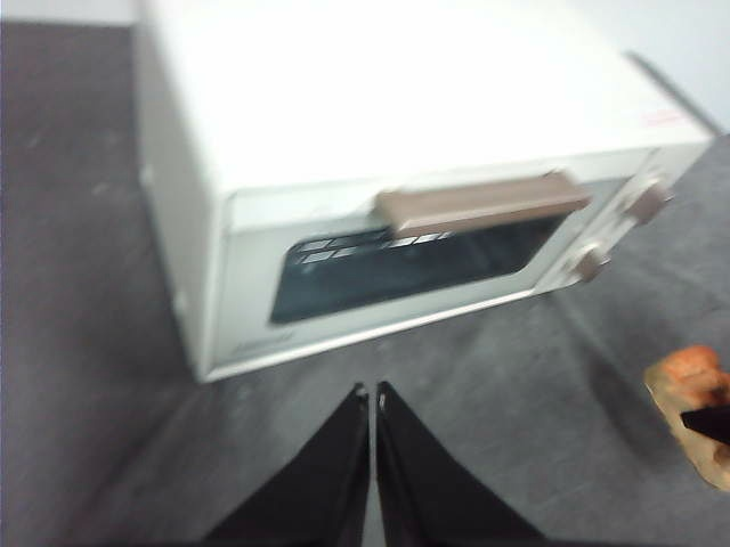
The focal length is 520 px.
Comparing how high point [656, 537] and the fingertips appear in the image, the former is lower.
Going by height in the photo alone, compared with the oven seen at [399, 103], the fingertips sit lower.
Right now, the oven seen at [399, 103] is 199mm from the gripper tips.
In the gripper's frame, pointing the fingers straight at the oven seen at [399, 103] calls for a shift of 15mm to the right and 60mm up.
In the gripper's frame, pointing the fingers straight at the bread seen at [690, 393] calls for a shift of 225mm to the right and 138mm down.
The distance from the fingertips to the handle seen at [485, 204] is 168mm.
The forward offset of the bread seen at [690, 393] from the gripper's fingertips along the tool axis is 202mm.
